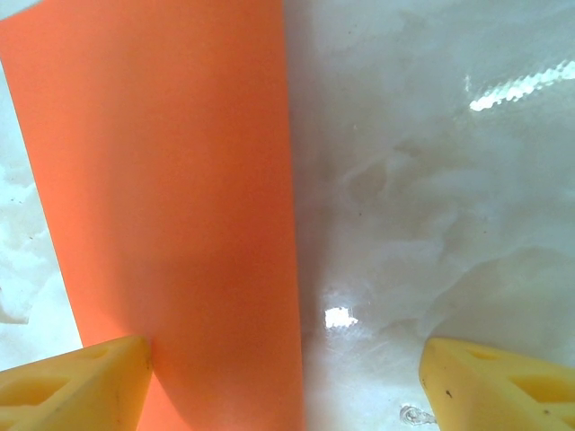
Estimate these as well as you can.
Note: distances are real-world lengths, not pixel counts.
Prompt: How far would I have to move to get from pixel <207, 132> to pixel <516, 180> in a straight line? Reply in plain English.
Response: Roughly 7.0 cm.

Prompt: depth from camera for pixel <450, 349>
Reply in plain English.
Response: I'd say 8.1 cm.

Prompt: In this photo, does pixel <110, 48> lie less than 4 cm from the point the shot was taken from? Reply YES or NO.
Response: NO.

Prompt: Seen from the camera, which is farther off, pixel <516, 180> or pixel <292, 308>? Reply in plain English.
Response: That's pixel <292, 308>.

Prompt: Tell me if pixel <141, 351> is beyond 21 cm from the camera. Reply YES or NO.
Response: NO.

